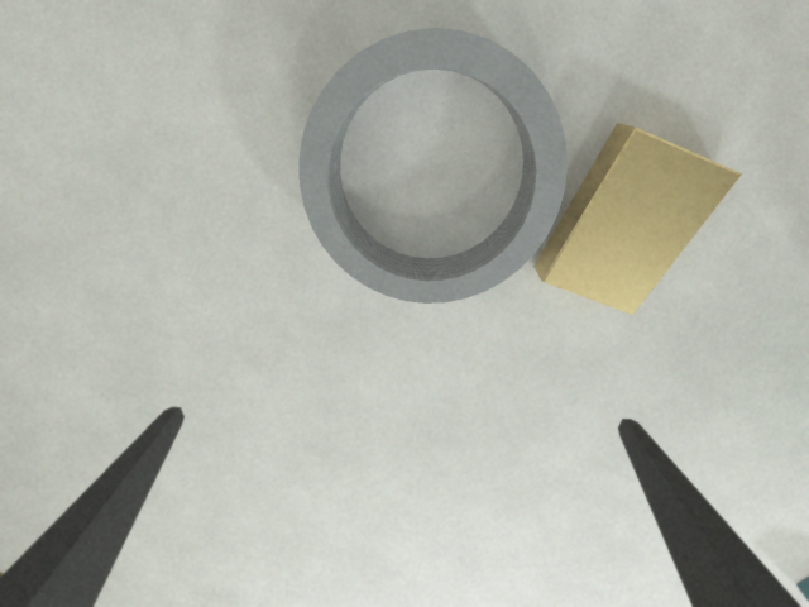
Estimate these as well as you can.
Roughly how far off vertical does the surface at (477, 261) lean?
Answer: Roughly 1 deg.
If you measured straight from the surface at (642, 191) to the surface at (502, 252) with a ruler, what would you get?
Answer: Roughly 6 cm.
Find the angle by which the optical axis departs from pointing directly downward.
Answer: Roughly 30 deg.
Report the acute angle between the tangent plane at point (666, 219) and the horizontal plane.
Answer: Roughly 0 deg.
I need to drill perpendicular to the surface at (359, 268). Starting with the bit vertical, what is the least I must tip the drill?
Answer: Roughly 0 deg.
